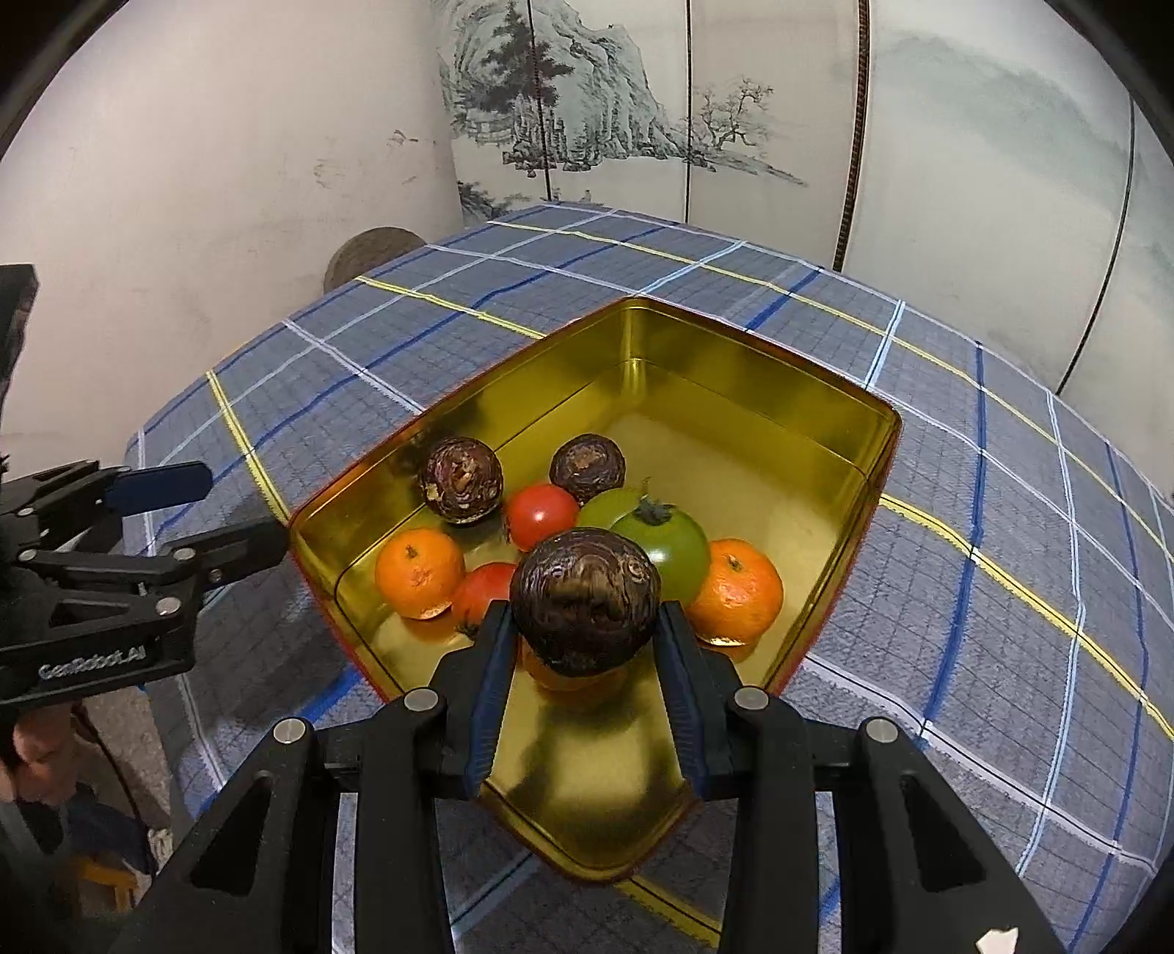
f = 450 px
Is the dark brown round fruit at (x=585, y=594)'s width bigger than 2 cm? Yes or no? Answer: yes
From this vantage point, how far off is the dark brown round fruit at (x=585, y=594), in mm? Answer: 105
